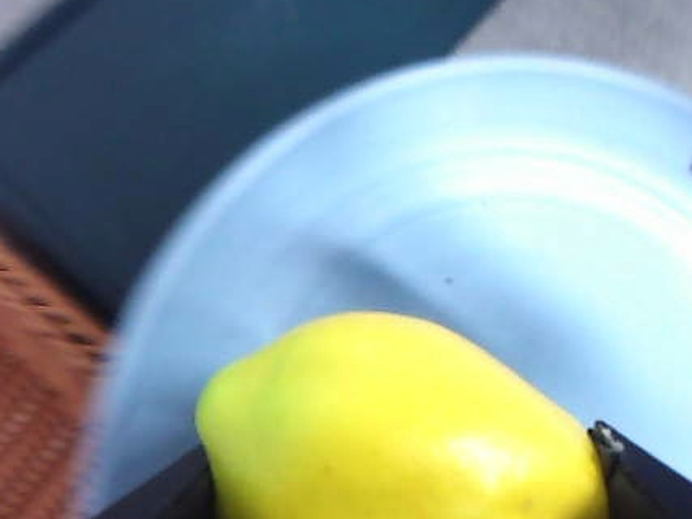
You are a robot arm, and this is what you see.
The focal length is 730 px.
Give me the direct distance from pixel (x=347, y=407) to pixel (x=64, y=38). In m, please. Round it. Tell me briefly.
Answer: A string stretched from pixel (x=347, y=407) to pixel (x=64, y=38) would measure 0.33m.
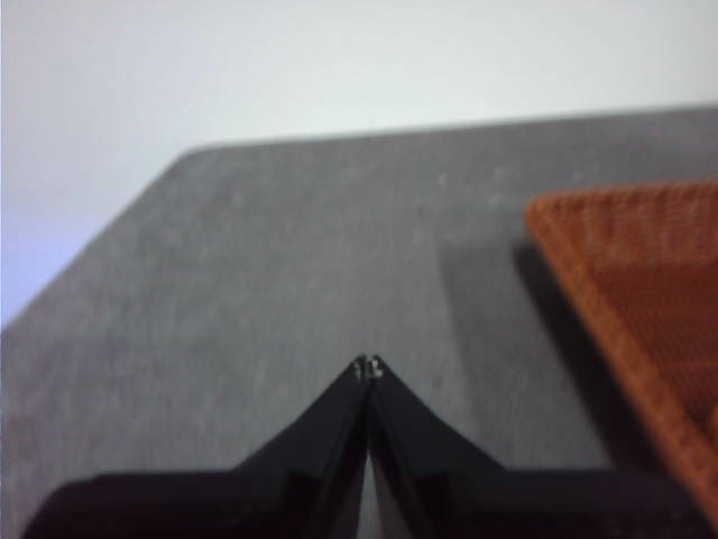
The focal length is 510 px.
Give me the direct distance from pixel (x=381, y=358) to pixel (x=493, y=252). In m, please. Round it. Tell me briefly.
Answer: A string stretched from pixel (x=381, y=358) to pixel (x=493, y=252) would measure 0.16m.
